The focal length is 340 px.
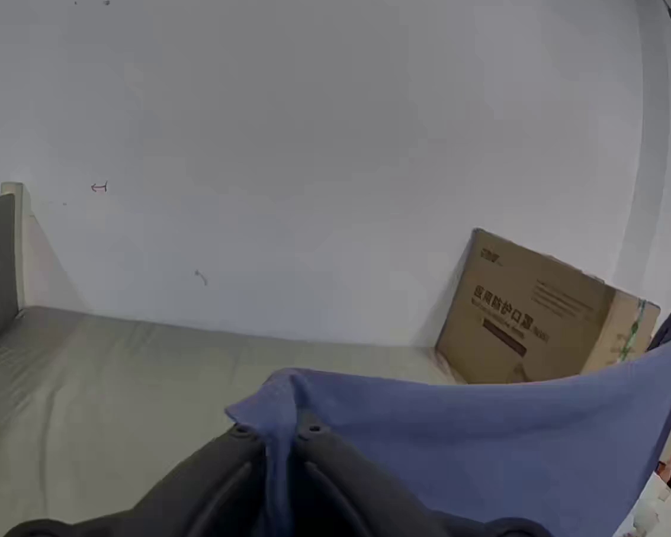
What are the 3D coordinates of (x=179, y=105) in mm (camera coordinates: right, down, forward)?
(-399, -443, 762)

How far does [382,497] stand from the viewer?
64 mm

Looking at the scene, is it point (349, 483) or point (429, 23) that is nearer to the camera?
point (349, 483)

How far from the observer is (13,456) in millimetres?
321

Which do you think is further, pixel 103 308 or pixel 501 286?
pixel 501 286

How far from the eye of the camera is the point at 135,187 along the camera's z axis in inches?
31.04

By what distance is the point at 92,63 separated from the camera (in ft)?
2.07

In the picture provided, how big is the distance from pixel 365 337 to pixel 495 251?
0.56 metres

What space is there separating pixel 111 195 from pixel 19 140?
35.0 centimetres

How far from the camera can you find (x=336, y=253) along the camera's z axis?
1054 mm

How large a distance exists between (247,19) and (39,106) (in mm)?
636

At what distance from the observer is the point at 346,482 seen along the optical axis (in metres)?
0.07

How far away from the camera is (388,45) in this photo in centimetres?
88.8

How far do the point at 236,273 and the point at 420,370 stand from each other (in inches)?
27.09

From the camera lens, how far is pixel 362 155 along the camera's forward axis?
978 millimetres

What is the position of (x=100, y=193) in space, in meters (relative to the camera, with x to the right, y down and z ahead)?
(-0.638, -0.215, 0.756)

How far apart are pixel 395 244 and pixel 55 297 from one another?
111.4 cm

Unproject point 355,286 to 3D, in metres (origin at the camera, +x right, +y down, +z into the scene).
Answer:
(0.065, 0.060, 1.115)

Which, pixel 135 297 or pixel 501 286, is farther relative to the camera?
pixel 501 286

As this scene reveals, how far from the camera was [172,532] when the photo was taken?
46 millimetres

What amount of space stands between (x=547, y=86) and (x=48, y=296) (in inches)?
79.22

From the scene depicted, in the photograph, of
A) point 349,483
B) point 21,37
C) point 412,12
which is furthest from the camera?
point 412,12

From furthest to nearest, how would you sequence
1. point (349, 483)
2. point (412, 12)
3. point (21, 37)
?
point (412, 12), point (21, 37), point (349, 483)
